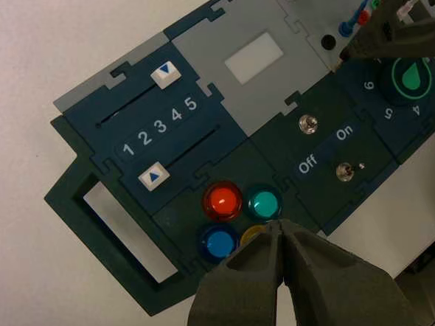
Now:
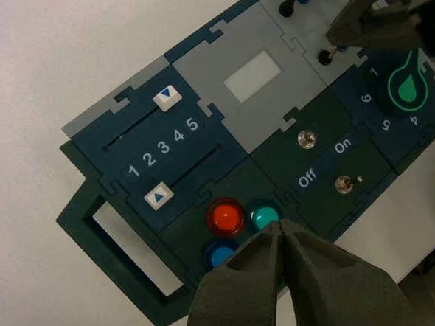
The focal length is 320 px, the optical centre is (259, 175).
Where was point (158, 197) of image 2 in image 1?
[153, 177]
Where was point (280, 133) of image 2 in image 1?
[281, 116]
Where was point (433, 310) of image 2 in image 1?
[427, 308]
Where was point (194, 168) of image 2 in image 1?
[191, 149]
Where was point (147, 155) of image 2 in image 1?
[142, 134]
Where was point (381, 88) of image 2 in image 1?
[385, 76]
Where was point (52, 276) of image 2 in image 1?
[39, 261]
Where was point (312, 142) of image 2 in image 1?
[313, 127]
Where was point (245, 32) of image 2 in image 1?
[248, 12]
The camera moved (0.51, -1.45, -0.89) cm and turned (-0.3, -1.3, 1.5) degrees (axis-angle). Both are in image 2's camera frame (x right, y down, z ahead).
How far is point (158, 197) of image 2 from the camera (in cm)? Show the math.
In image 1: (153, 177)
Lens distortion: small
Without the rotation = (153, 177) rotated by (0.3, 1.3, -1.5) degrees = (161, 178)
Parallax in y = 178 - 197 = -19 px
Pixels from centre = 178 - 175 = 3 px
Depth = (focal length * move down - pixels from centre * move ahead) / parallax = (320 * (-1.45) - 3 * (-0.89)) / (-19) = (-464 - (-2.67)) / (-19) = -461.33 / (-19) = 24.3 cm
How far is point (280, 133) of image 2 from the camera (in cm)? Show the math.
In image 1: (281, 116)
Lens distortion: small
Without the rotation = (281, 116) rotated by (0.3, 1.3, -1.5) degrees = (287, 114)
Parallax in y = 114 - 133 = -19 px
Pixels from centre = 114 - 175 = -61 px
Depth = (focal length * move down - pixels from centre * move ahead) / parallax = (320 * (-1.45) - (-61) * (-0.89)) / (-19) = (-464 - 54.29) / (-19) = -518.29 / (-19) = 27.3 cm
